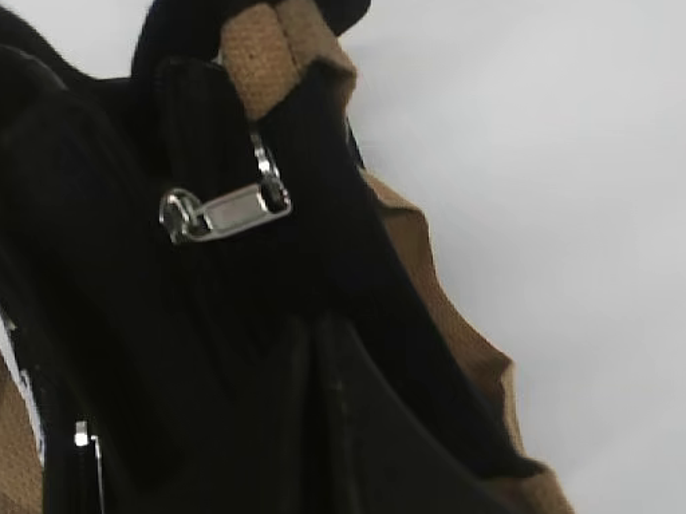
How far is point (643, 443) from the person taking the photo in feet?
1.123

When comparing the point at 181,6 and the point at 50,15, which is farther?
the point at 50,15

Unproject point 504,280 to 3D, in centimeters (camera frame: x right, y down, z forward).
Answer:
(8.0, 1.2, 33.0)

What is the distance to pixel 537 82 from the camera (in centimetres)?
33.6

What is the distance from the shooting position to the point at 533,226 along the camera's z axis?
0.332m

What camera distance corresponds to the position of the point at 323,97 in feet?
0.412

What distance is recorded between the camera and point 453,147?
327 millimetres

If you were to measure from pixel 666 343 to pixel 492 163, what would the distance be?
0.418ft

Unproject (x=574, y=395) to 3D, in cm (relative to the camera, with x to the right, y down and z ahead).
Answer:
(11.6, 6.9, 33.7)

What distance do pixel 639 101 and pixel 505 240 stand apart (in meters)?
0.103

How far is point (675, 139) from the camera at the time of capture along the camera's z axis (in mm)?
345

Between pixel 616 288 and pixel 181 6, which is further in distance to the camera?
pixel 616 288

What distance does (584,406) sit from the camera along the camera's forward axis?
1.110 ft

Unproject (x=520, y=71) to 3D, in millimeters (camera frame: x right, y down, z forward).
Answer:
(90, -94, 335)

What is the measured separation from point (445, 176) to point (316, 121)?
0.685ft

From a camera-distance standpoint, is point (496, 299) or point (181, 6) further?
point (496, 299)

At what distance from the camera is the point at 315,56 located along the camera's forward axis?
124 mm

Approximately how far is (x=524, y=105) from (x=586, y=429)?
16.6 cm

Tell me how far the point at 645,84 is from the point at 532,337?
0.471 ft

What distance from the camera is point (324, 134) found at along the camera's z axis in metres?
0.125

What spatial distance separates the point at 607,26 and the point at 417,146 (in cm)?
12.1
